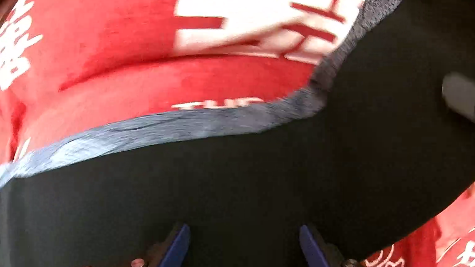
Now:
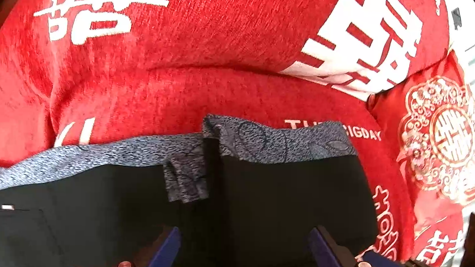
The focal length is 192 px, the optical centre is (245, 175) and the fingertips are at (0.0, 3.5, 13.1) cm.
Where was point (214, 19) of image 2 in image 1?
[70, 31]
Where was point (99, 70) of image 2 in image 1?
[29, 100]
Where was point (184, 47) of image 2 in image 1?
[65, 64]
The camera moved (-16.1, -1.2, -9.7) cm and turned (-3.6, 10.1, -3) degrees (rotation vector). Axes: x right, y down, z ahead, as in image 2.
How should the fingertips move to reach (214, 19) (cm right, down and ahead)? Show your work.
Same point in image 1: (70, 31)
Lens distortion: too large to triangulate
Depth ≈ 14.3 cm
Right of the camera ≈ -3.1 cm
Down from the camera ≈ -15.7 cm
From the fingertips = (right, down, depth) - fingertips = (-3.1, -15.7, 14.3) - (0.0, 3.5, 13.1) = (-3.1, -19.2, 1.2) cm
Between the fingers? no
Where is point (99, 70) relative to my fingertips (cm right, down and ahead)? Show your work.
Same point in image 1: (29, 100)
Lens distortion: too large to triangulate
Depth ≈ 15.2 cm
Right of the camera ≈ -17.5 cm
Down from the camera ≈ -12.6 cm
From the fingertips = (right, down, depth) - fingertips = (-17.5, -12.6, 15.2) - (0.0, 3.5, 13.1) = (-17.5, -16.1, 2.1) cm
Between the fingers? no
